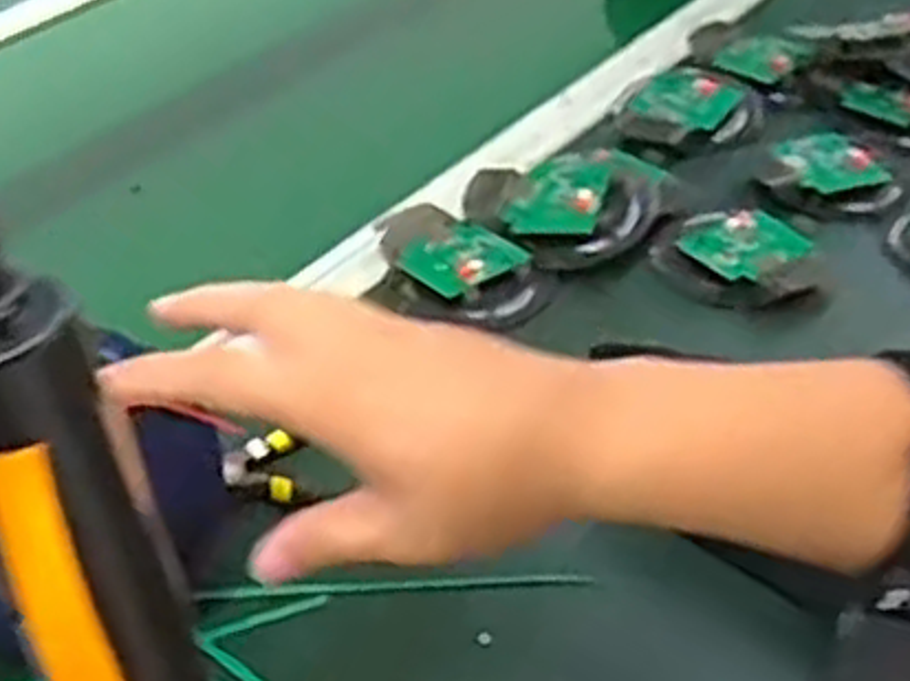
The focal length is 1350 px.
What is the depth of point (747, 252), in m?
0.714
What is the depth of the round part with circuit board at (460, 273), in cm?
74.0
